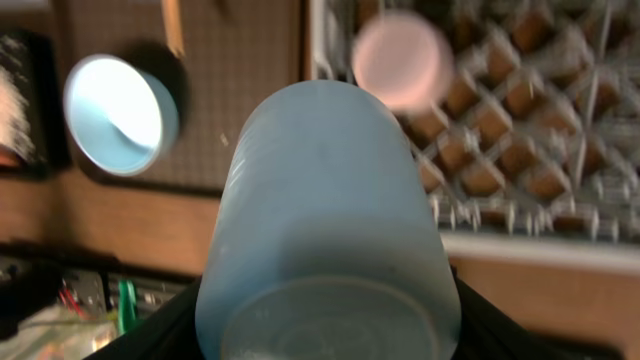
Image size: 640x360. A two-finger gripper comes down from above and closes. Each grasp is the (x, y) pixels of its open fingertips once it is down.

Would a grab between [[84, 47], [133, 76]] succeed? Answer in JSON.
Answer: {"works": false, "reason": "slips"}

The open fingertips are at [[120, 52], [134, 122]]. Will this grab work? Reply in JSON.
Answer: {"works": true}

